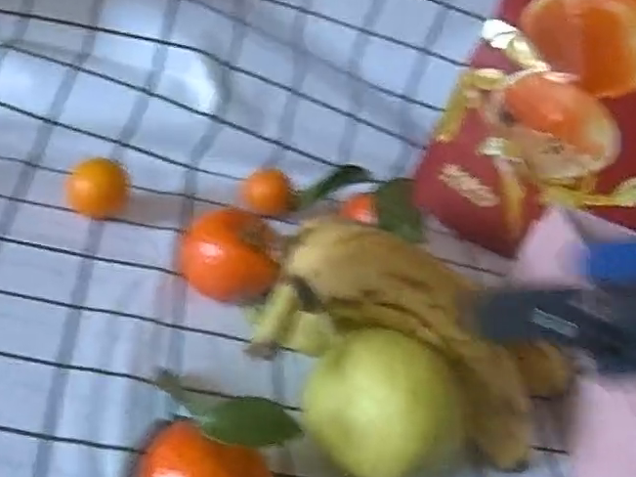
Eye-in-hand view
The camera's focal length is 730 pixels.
If you listed the objects in the order a Hebrew reader scans a line, which comes last, the banana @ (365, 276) or the small orange fruit @ (95, 188)?
=> The small orange fruit.
If some code reports x(the banana) < x(the small orange fruit @ (95, 188)) for this photo, which way across the image, left or right, does its x-axis run?
=> Left.
Suppose a life-size photo of the green apple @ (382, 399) is scaled to the real-world size of the small orange fruit @ (95, 188). Does it get reduced?
=> Yes.
